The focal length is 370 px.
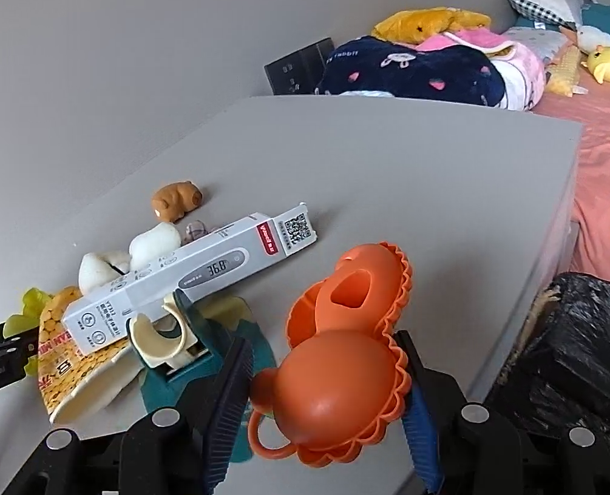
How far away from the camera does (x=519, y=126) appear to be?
0.28 m

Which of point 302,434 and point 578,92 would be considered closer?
point 302,434

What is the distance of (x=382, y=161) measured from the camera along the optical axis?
11.65 inches

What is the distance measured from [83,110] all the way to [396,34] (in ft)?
1.96

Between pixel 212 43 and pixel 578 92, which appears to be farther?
pixel 578 92

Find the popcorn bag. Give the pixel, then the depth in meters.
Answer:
[77,371], 0.180 meters

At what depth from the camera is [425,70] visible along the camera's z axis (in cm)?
47.1

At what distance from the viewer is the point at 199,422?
0.256 ft

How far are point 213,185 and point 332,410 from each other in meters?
0.30

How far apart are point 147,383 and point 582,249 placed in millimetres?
741

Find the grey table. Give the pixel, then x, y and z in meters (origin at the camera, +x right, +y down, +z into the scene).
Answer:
(442, 183), at (0.097, -0.046, 0.251)

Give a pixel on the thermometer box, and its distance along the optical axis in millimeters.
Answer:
(193, 280), 206 millimeters

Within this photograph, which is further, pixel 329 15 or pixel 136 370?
pixel 329 15

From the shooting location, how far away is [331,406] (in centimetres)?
8.8

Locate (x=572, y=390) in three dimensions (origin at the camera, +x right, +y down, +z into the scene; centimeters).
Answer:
(25.6, 13.7, 27.1)

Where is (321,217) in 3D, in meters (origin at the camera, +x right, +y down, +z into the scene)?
(0.012, -0.021, 0.264)

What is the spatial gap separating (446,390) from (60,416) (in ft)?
0.62

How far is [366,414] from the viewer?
0.09 metres

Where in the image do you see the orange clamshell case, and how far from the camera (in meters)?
(338, 389), 0.090 meters

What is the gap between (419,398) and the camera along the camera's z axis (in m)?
0.09

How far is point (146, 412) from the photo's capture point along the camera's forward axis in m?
0.18
